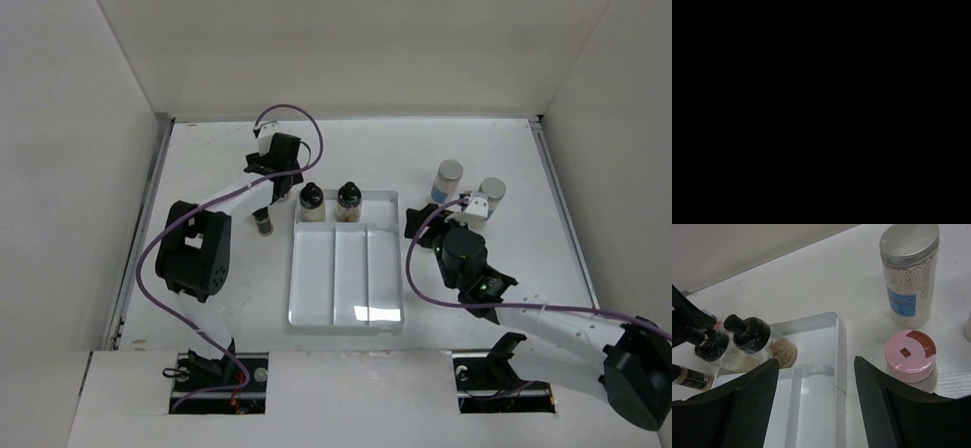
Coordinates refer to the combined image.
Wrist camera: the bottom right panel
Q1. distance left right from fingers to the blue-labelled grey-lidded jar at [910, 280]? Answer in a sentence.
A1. Relative to the jaws, the side-to-side position of the blue-labelled grey-lidded jar at [910, 280] is 10.5 centimetres to the right.

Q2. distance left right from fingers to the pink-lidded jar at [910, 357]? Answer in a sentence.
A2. Relative to the jaws, the side-to-side position of the pink-lidded jar at [910, 357] is 8.9 centimetres to the right.

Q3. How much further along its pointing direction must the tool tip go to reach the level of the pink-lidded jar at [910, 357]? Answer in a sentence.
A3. Looking down the gripper's axis, the fingertips are behind the pink-lidded jar at [910, 357] by 1.6 centimetres.

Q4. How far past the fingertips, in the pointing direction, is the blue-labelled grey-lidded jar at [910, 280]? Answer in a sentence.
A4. The remaining forward travel before the fingers are even with the blue-labelled grey-lidded jar at [910, 280] is 10.0 centimetres.

